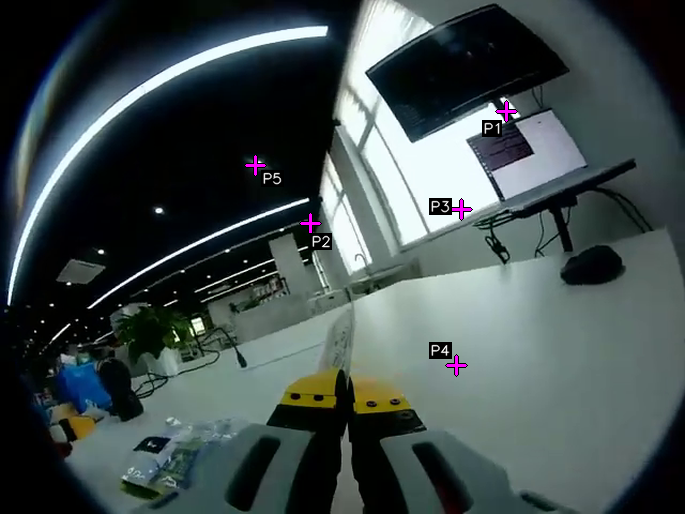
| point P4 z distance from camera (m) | 0.20 |
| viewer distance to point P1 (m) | 0.48 |
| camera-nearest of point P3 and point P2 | point P3 |
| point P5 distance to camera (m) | 2.92 |
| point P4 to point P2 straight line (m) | 5.13 |
